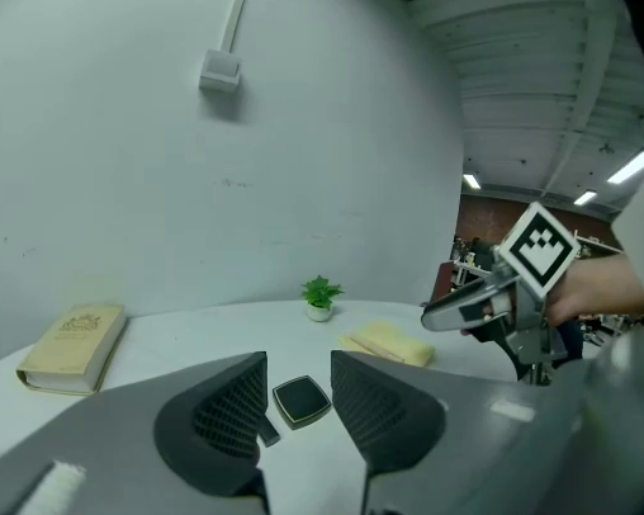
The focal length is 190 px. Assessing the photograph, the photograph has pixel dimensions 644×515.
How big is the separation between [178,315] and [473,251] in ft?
13.43

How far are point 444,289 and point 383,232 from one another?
4.636 ft

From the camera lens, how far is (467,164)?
3.45m

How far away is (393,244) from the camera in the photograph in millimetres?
937

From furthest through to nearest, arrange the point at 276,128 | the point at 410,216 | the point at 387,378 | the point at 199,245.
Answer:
the point at 410,216 > the point at 276,128 > the point at 199,245 > the point at 387,378

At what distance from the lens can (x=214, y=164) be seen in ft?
1.23

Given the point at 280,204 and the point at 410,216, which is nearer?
the point at 280,204

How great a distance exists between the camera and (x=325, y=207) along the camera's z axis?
61.0 centimetres

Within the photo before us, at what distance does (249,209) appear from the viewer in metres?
0.46

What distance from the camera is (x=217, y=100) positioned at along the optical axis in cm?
33.2

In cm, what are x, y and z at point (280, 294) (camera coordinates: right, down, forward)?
(-12.7, 11.7, 57.5)

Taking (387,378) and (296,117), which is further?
(296,117)

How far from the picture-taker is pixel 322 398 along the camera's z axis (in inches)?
9.08

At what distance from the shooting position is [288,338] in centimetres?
38.2

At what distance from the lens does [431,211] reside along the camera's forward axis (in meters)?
1.18

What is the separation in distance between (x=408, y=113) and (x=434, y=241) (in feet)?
2.88

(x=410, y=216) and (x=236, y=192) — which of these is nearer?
(x=236, y=192)

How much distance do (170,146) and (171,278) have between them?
29.9cm

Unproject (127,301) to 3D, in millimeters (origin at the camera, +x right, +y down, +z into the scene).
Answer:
(-442, 100, 304)

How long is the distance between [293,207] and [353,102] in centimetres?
45.5

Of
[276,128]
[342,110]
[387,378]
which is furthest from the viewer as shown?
[342,110]

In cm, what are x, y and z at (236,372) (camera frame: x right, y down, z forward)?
(-4.2, 5.7, 8.0)

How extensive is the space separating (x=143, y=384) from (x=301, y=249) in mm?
542
